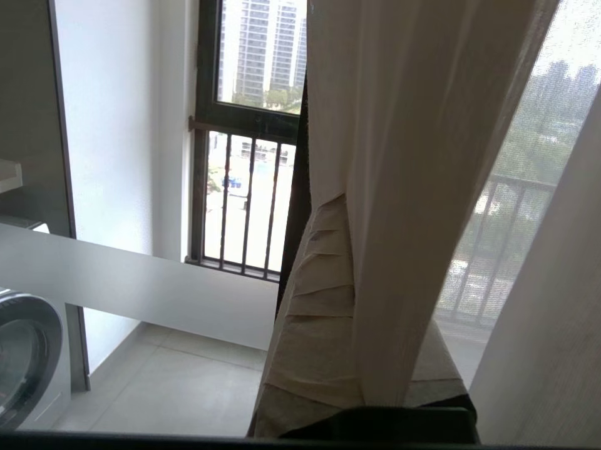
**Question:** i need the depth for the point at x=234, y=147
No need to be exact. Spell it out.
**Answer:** two hundred five centimetres

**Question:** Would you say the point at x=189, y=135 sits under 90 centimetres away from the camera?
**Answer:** no

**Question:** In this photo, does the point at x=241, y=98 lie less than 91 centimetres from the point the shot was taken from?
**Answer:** no

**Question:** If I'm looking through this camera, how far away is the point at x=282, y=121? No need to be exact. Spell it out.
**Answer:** one hundred ninety-eight centimetres

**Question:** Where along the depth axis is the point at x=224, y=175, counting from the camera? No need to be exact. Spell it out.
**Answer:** two hundred eleven centimetres

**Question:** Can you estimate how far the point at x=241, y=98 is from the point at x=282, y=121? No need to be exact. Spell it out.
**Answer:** twenty-three centimetres

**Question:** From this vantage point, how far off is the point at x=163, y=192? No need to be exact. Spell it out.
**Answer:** two hundred five centimetres

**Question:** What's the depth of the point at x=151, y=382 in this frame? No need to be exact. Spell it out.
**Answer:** one hundred eighty-seven centimetres

